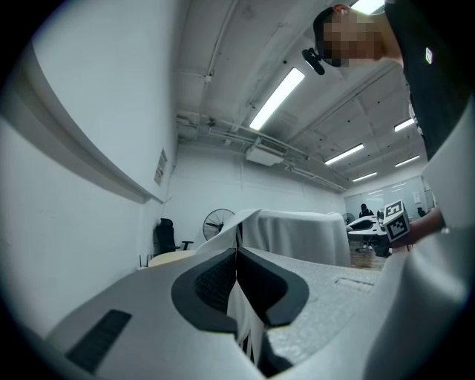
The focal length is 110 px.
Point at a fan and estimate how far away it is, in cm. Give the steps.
Location: (215, 220)
Edge pixels: (204, 235), (225, 209)
Size in pixels = sqrt((225 - 204)^2 + (235 - 209)^2) = 33 px
Actual size ≈ 69.3 cm
Depth = focal length * actual size / size in pixels = 110 * 69.3 / 33 = 231.0 cm
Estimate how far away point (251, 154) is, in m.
2.87
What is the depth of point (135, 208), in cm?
112.3
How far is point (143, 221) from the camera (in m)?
1.32
